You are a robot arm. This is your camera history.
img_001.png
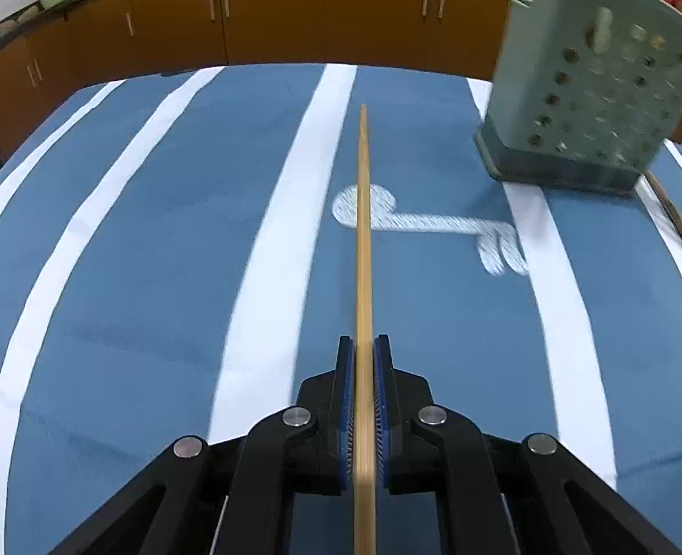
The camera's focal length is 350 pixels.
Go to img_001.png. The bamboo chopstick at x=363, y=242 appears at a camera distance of 0.15 metres.
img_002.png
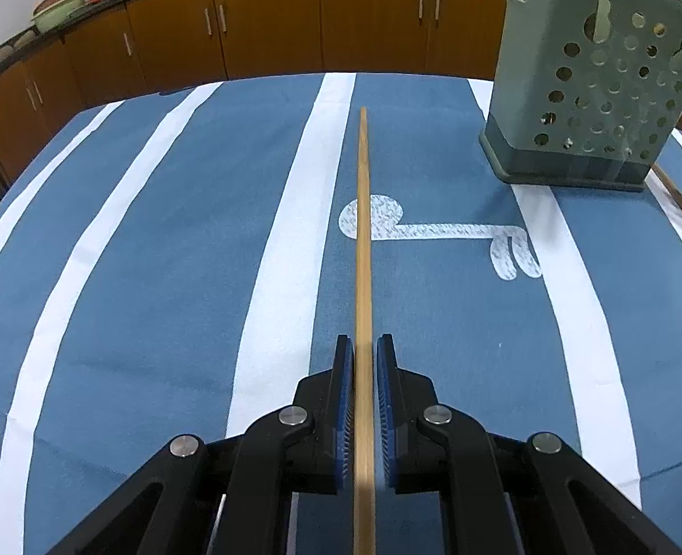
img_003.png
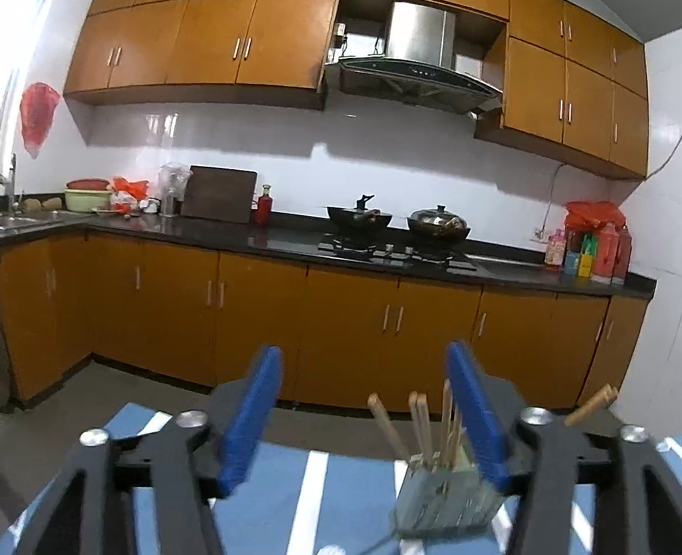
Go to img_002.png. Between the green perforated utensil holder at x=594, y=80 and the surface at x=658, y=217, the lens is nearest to the green perforated utensil holder at x=594, y=80.
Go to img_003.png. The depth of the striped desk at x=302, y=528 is 0.36 metres.
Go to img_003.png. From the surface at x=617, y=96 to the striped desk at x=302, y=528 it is 2.43 metres.
